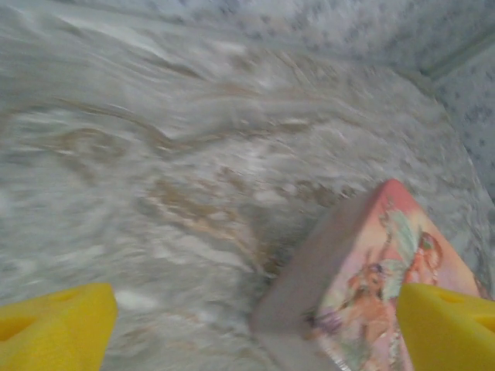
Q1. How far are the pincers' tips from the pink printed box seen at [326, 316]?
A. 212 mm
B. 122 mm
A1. B.

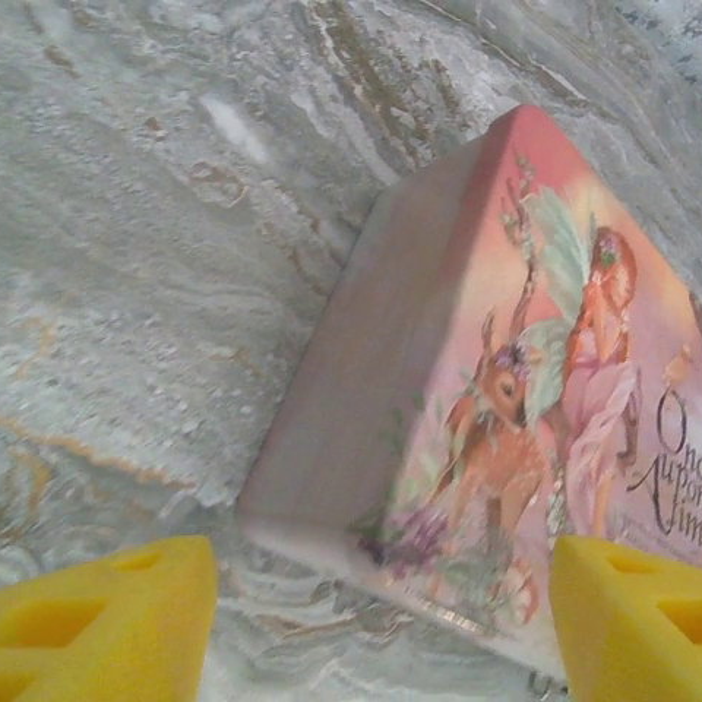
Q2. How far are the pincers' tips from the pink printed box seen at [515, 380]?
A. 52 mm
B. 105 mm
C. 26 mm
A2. B.

